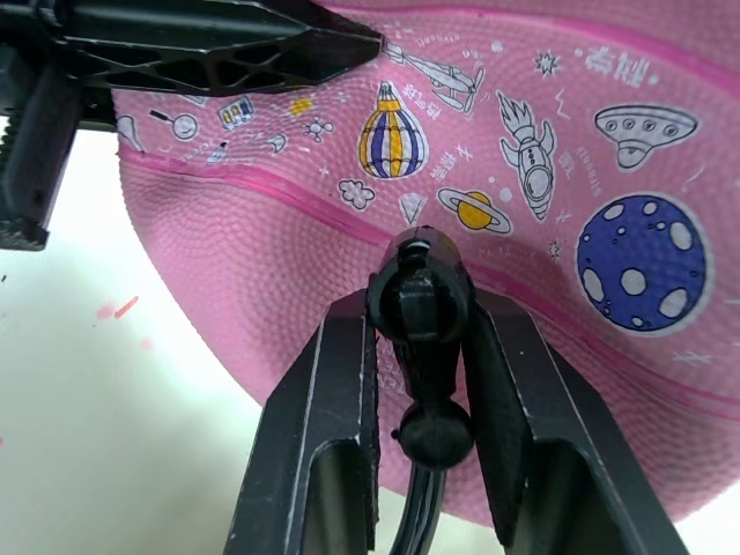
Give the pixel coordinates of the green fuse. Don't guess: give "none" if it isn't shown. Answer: none
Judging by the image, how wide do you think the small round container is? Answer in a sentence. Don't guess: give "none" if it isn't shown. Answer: none
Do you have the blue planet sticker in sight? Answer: yep
